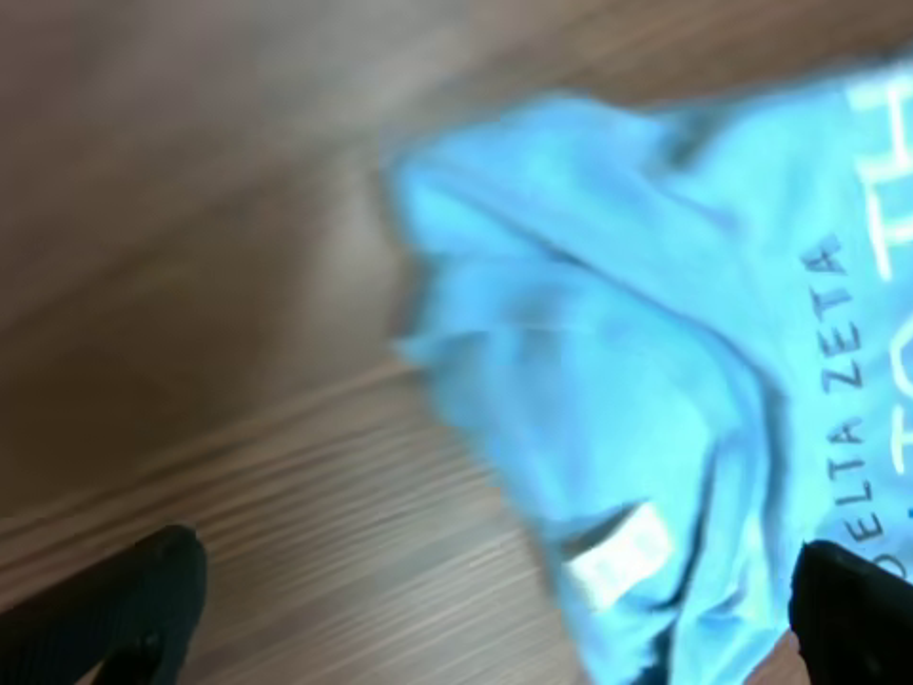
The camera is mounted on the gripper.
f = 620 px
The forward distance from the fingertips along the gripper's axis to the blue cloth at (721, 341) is 11.6 centimeters.
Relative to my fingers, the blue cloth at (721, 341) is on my right.
